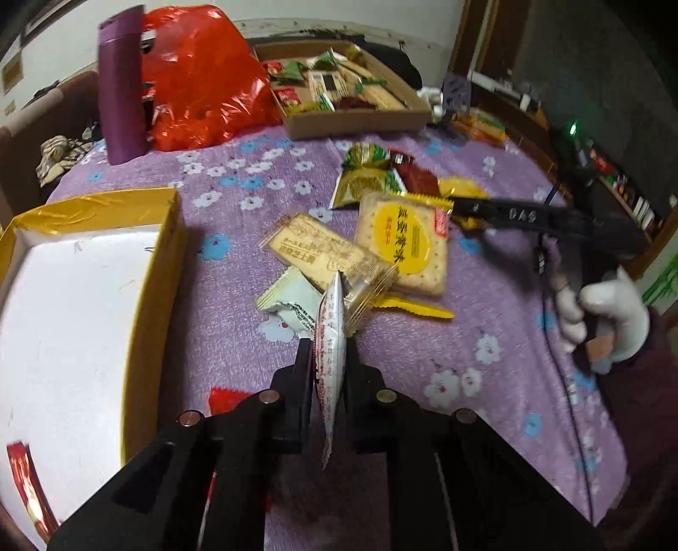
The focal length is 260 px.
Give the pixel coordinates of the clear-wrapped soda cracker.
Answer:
(403, 246)

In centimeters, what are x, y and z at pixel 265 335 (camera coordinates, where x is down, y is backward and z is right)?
(3.3, -14.8, -3.6)

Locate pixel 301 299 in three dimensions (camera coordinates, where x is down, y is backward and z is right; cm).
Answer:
(1.2, -14.7, -1.4)

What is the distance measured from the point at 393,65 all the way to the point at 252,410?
1.66 m

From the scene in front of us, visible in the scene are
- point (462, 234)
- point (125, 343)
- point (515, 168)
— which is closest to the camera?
point (125, 343)

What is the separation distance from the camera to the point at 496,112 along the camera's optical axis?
88.6cm

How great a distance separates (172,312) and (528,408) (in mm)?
257

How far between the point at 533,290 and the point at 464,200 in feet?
0.38

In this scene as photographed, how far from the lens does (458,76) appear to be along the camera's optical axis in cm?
31.5

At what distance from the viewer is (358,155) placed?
23.0 centimetres

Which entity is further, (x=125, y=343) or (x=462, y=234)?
(x=462, y=234)

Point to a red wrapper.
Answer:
[25,479]

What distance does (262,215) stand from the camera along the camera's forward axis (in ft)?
0.68

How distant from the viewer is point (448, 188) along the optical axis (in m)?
0.24

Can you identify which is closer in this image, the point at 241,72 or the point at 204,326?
the point at 204,326

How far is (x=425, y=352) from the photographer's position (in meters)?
0.15

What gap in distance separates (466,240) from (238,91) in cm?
32.3

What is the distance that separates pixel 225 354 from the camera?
0.14 m

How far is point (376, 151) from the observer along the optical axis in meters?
0.23

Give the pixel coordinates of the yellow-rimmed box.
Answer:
(85, 271)

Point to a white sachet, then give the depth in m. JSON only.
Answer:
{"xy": [333, 339], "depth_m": 0.110}
